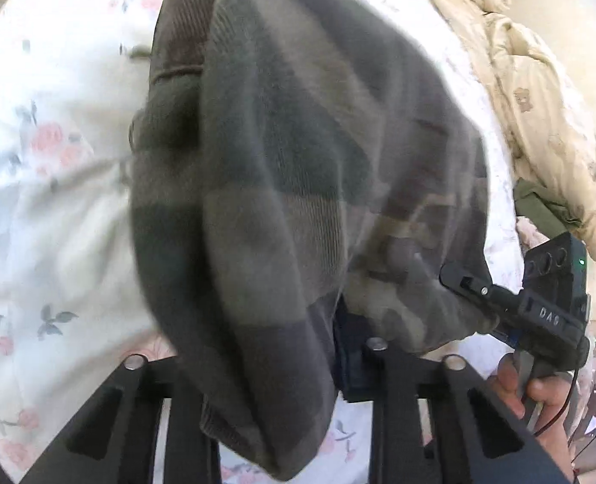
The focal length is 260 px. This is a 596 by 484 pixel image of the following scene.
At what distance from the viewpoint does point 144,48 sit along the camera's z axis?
0.124 meters

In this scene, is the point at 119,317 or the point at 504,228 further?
the point at 504,228

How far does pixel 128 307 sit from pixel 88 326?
0.98 inches

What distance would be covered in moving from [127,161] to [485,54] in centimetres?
85.2

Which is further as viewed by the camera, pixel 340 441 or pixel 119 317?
pixel 340 441

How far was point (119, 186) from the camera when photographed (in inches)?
4.70

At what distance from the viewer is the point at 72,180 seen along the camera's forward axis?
9.8 cm

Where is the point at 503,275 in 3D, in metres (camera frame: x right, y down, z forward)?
(0.353, 0.060, 0.354)

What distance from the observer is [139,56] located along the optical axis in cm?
12.3

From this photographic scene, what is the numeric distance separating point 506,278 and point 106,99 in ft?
1.872

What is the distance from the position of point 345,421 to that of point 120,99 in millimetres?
282

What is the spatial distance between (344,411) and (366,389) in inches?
5.71

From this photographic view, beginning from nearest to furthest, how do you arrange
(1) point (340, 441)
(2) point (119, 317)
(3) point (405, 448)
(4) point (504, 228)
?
(3) point (405, 448) → (2) point (119, 317) → (1) point (340, 441) → (4) point (504, 228)

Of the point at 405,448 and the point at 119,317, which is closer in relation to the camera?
the point at 405,448

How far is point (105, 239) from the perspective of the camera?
10.5cm

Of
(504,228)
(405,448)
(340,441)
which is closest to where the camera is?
(405,448)

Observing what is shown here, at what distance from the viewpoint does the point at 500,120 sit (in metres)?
0.485

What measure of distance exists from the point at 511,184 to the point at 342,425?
597 millimetres

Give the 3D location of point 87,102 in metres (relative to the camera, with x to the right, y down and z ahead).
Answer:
(-0.127, -0.083, 0.105)

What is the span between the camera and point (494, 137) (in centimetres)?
42.5

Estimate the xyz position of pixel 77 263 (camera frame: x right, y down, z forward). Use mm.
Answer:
(-106, 11, 94)

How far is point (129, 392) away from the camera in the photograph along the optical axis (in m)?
0.053

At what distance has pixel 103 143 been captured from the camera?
0.381 feet
